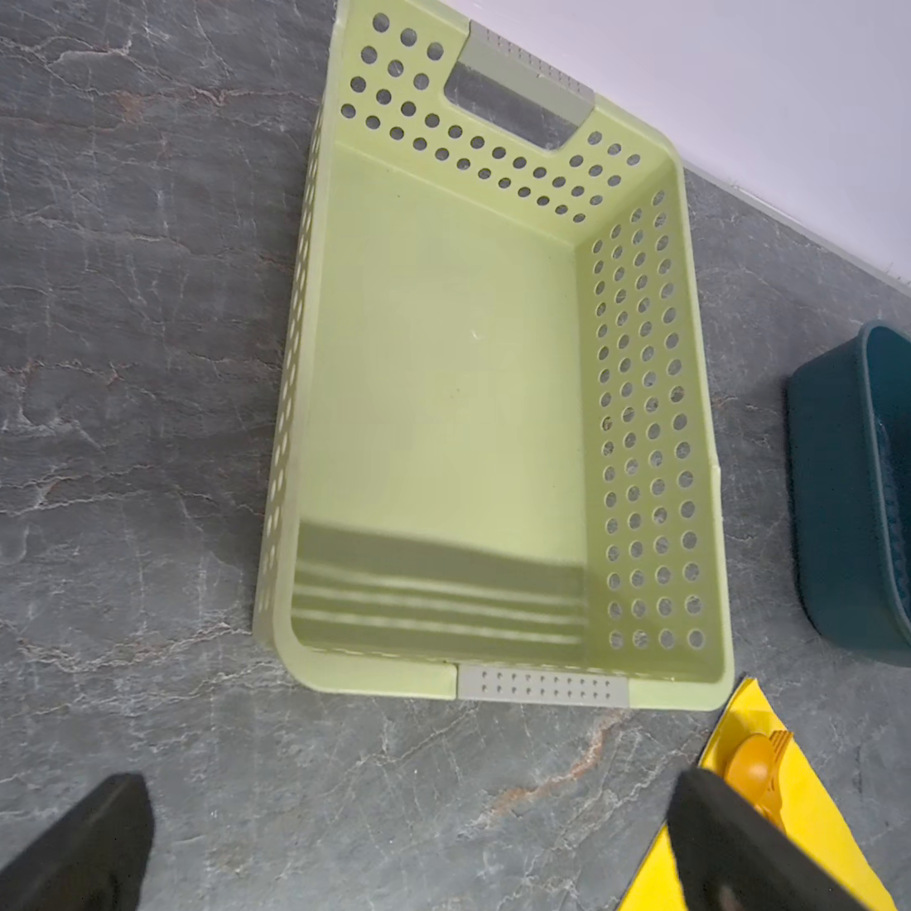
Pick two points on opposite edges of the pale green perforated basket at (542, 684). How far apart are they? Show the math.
True size ≈ 29.4 cm
Edge pixels: (491, 697), (525, 53)
Size in the image = √((525 − 491)² + (697 − 53)²) = 645 px
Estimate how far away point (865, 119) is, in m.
0.484
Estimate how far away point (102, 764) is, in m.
0.214
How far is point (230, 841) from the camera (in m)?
0.226
